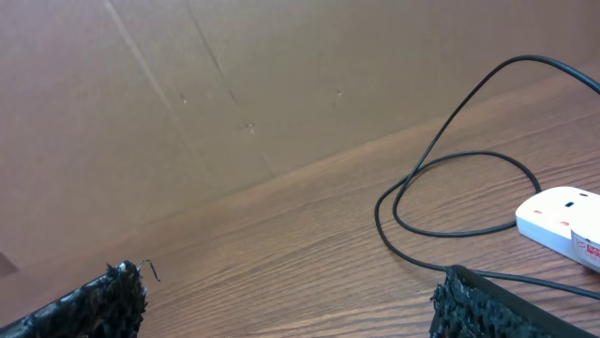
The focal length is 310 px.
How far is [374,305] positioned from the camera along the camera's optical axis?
0.29 m

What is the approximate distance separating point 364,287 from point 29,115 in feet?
2.56

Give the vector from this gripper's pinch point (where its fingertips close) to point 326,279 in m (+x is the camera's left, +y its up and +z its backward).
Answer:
(-0.034, -0.093, -0.253)

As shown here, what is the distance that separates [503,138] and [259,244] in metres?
0.39

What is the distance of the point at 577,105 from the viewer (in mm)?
431

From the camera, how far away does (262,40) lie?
55.8 cm

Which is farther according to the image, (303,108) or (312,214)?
(303,108)

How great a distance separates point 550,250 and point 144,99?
680mm

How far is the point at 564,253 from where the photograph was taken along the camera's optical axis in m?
0.26

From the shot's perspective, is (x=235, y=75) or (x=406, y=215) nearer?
(x=406, y=215)

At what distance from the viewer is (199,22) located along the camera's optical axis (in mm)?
554

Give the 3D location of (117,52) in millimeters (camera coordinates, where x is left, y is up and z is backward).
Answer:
(350, 225, -588)

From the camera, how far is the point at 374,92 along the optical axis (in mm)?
578

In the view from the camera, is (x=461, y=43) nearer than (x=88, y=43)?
Yes

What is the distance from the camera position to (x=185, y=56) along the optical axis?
0.58m

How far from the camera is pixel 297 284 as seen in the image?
14.15 inches

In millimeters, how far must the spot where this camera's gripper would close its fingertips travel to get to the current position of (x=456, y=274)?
47

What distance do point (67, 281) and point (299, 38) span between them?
70.5 cm

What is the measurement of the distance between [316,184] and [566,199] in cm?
35.3

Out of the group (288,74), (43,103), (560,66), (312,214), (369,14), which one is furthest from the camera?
(43,103)

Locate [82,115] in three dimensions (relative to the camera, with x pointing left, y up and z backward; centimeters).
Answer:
(46.3, 11.2, -65.1)

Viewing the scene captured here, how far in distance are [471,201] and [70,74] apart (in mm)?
752

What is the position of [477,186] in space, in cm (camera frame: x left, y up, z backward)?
(-22.3, -2.3, -37.4)

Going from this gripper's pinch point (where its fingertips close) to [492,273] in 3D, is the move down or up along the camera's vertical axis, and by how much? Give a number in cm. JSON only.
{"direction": "down", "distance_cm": 5.9}

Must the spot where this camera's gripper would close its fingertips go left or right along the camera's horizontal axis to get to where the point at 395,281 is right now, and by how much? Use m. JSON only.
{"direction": "right", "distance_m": 0.099}

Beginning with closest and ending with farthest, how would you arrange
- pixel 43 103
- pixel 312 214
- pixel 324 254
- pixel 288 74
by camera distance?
1. pixel 324 254
2. pixel 312 214
3. pixel 288 74
4. pixel 43 103

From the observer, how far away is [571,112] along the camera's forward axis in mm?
423
